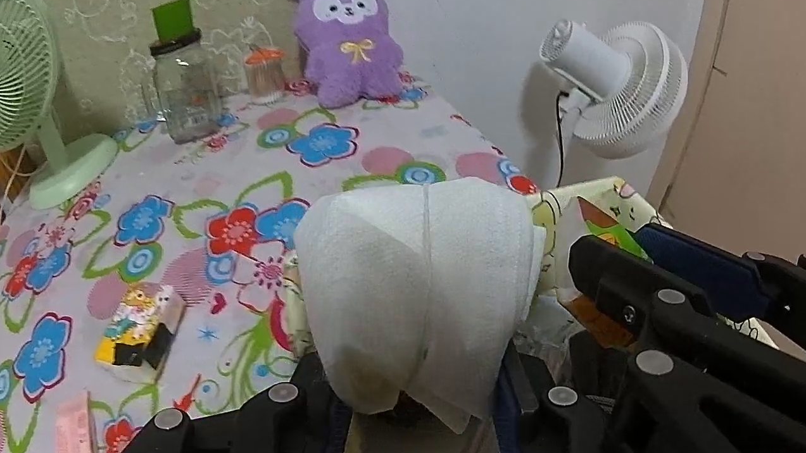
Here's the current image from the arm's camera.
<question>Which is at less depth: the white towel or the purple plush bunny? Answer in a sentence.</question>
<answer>Checking the white towel against the purple plush bunny, the one with less depth is the white towel.</answer>
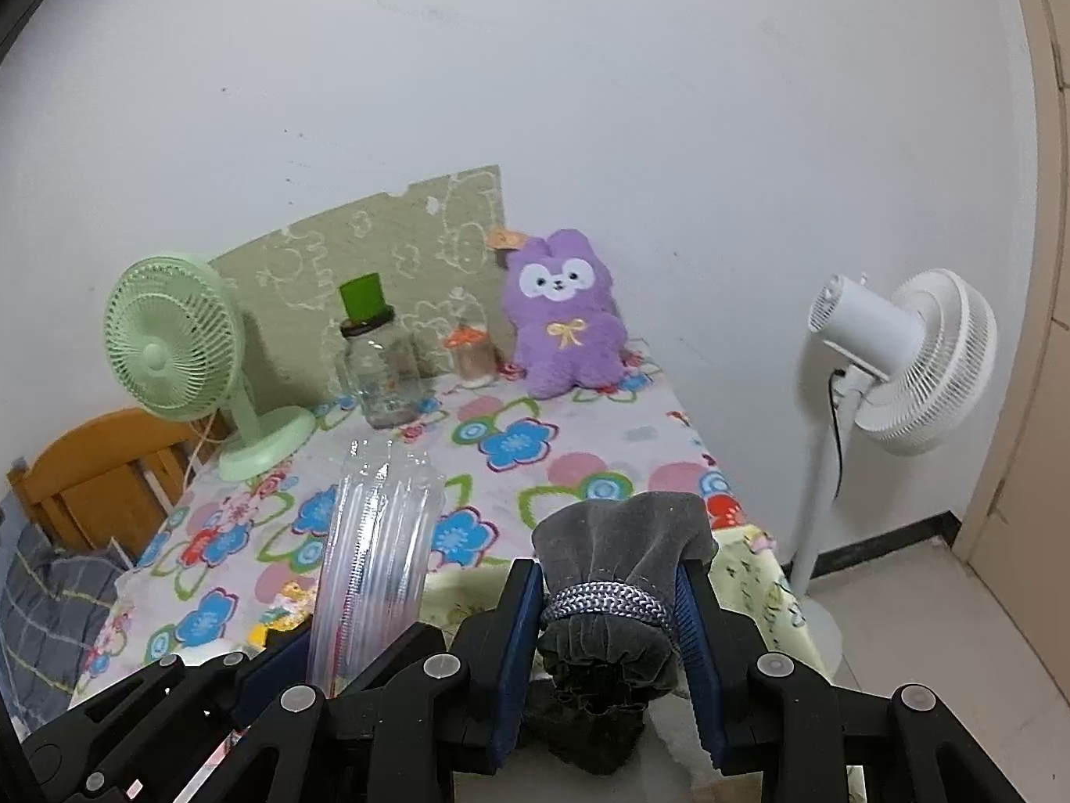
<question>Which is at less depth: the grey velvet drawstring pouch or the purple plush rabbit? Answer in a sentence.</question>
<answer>Checking the grey velvet drawstring pouch against the purple plush rabbit, the one with less depth is the grey velvet drawstring pouch.</answer>
